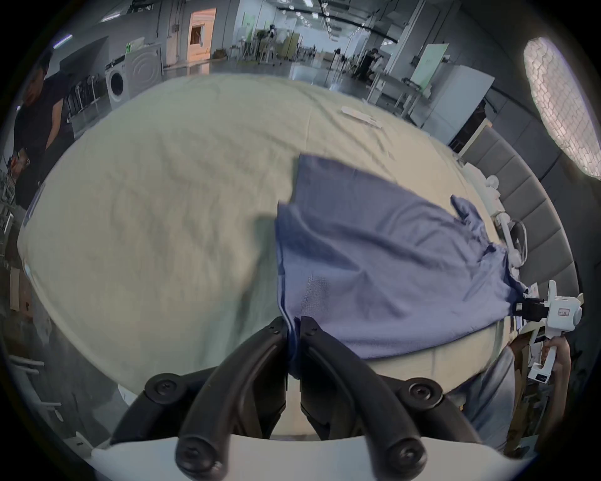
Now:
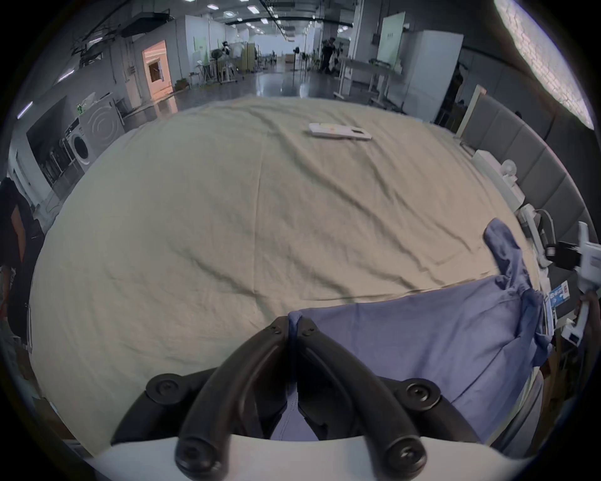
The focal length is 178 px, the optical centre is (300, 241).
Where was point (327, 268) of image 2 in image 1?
[344, 162]
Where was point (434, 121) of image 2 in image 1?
[446, 144]
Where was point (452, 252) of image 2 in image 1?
[421, 192]
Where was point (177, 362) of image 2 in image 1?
[246, 174]
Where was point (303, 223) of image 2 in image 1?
[333, 144]
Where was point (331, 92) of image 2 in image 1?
[359, 96]
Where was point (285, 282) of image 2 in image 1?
[322, 159]
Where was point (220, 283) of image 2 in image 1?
[285, 150]
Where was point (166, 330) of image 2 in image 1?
[243, 161]
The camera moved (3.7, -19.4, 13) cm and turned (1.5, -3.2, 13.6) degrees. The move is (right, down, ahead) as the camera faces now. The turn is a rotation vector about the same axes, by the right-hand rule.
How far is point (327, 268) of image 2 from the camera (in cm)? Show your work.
In image 1: (344, 162)
Lens distortion: too large to triangulate
Estimated depth ≈ 19.0 cm
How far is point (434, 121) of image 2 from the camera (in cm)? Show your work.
In image 1: (446, 144)
Lens distortion: too large to triangulate
Estimated depth ≈ 166.3 cm
